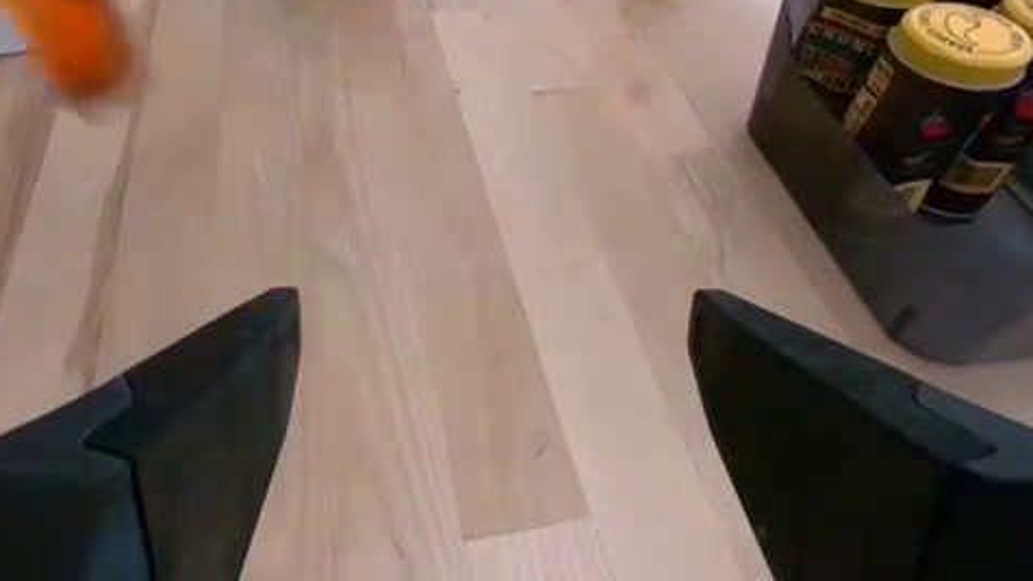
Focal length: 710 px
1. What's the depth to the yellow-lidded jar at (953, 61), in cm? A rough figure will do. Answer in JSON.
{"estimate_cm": 28}
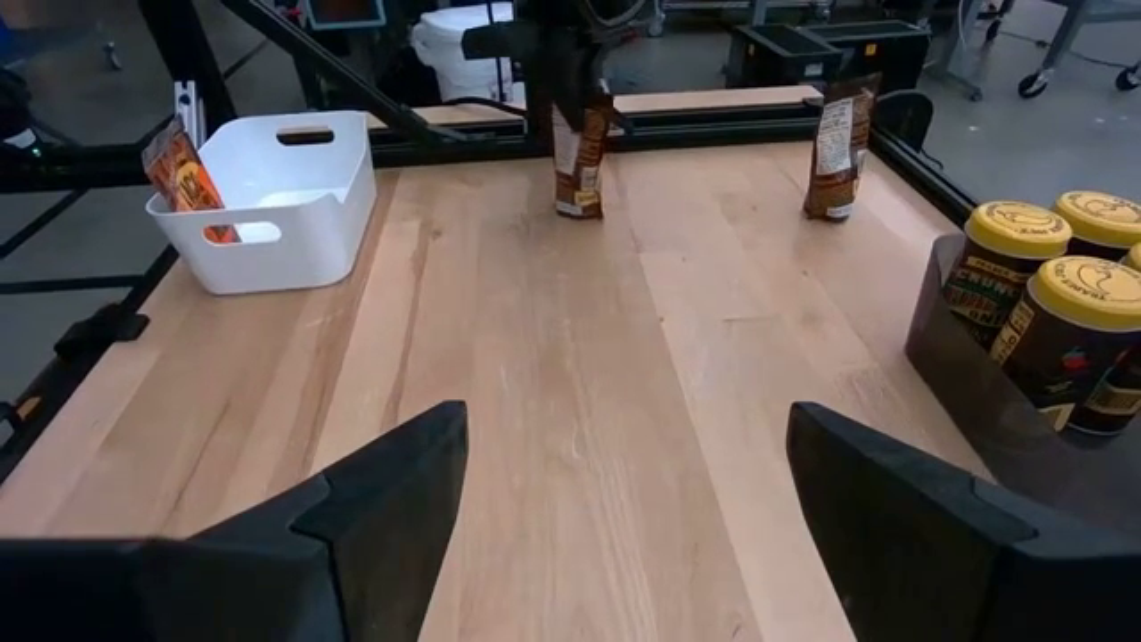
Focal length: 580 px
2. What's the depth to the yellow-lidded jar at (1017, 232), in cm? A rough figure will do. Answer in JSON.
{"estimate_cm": 32}
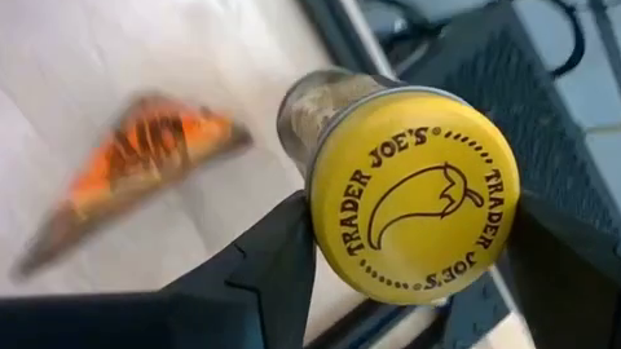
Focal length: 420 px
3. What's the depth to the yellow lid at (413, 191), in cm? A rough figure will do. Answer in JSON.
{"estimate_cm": 9}
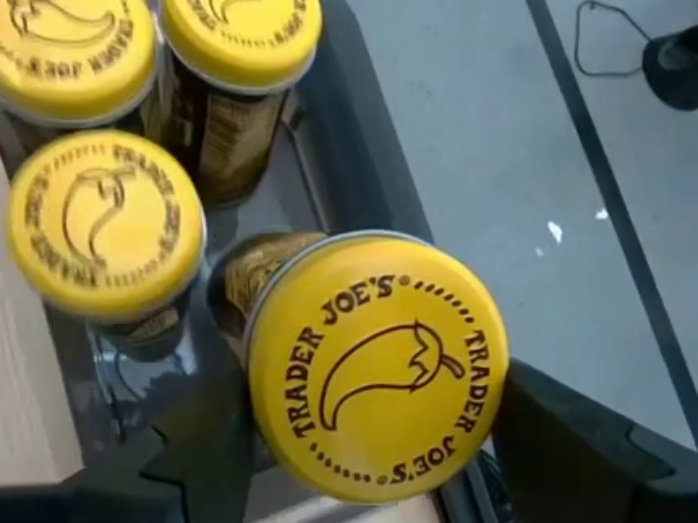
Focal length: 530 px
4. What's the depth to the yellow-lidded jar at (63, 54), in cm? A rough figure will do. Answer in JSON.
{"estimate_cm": 14}
